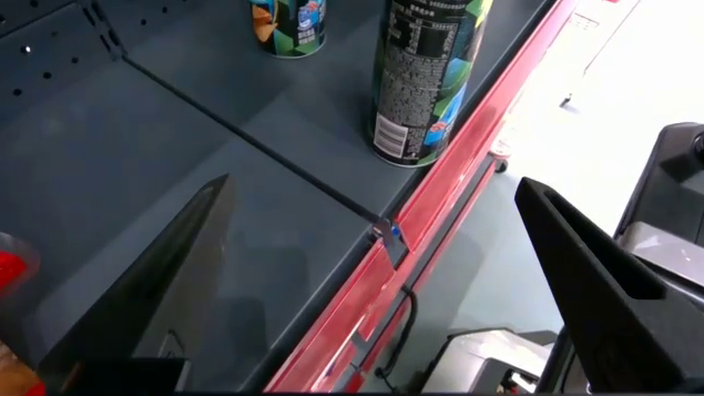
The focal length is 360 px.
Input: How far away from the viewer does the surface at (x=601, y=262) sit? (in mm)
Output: Somewhere near 97mm.
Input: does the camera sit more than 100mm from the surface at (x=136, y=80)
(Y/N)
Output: Y
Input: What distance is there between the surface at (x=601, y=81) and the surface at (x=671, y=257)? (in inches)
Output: It comes to 60.1in.
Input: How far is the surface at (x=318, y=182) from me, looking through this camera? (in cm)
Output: About 27.4cm from the camera.
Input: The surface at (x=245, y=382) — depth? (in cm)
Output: It's roughly 20.1cm from the lens.
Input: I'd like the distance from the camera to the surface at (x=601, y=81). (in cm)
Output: The surface at (x=601, y=81) sits about 161.3cm away.
